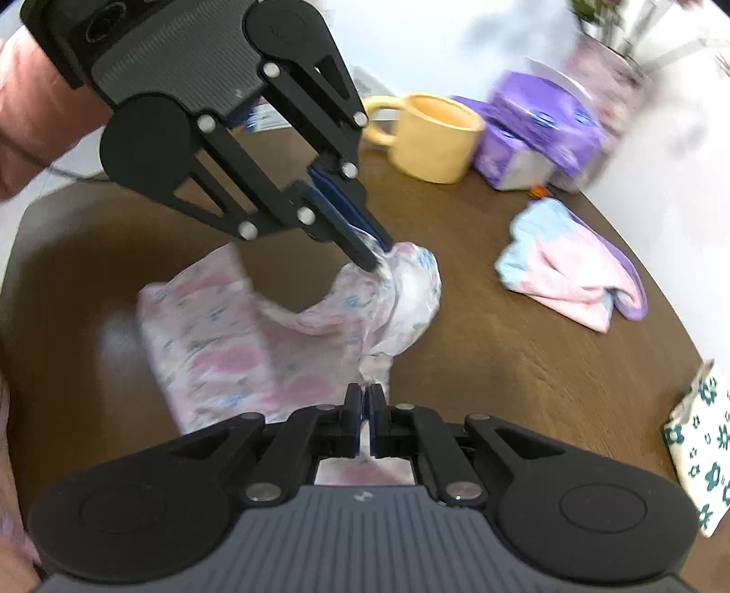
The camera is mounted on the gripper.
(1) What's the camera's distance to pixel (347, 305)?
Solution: 18.6 cm
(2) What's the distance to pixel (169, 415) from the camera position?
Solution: 18.2 cm
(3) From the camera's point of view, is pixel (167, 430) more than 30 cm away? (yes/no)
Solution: No
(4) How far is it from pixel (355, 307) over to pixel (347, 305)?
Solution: 0.6 cm
